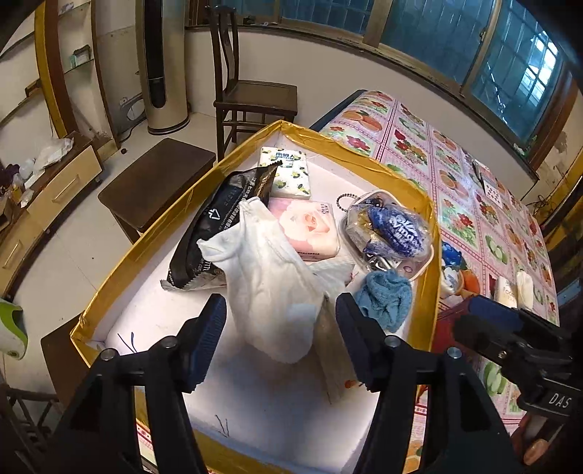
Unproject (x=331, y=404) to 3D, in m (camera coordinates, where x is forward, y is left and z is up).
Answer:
(0.137, -0.040, -0.130)

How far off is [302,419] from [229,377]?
0.211 ft

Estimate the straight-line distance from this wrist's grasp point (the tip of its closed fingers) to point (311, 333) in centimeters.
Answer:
3.3

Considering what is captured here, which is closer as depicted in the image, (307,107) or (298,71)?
(298,71)

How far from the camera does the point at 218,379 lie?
0.137m

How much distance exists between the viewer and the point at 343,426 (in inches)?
4.99

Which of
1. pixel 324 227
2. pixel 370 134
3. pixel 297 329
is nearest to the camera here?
pixel 297 329

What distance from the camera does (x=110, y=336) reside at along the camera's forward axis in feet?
0.434

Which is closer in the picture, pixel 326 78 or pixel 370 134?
pixel 370 134

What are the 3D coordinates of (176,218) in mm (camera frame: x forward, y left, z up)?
(169, 84, 16)

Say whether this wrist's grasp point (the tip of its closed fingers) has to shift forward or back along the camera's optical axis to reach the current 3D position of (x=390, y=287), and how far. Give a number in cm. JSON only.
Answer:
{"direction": "forward", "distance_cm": 2.1}

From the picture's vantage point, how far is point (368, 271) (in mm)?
200

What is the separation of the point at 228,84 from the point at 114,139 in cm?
109.2

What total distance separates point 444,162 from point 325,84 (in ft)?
3.488

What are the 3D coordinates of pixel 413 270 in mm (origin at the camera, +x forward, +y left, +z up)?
(181, -123, -29)

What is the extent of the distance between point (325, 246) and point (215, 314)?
115mm

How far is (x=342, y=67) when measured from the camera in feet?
3.300

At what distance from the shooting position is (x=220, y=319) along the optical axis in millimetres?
103

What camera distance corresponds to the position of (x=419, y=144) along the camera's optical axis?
410mm

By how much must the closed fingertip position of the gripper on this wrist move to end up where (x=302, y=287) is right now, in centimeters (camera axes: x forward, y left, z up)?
(0.8, -1.4, 0.5)

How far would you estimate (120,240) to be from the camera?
3.195 ft

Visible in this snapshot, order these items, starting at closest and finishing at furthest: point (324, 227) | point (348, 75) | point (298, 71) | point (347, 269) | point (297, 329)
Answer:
point (297, 329) → point (347, 269) → point (324, 227) → point (348, 75) → point (298, 71)

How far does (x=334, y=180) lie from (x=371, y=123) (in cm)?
22.7

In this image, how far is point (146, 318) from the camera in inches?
5.91

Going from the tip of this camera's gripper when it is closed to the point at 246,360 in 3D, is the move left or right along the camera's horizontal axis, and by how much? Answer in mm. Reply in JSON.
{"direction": "left", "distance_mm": 25}

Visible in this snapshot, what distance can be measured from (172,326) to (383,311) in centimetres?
16.1
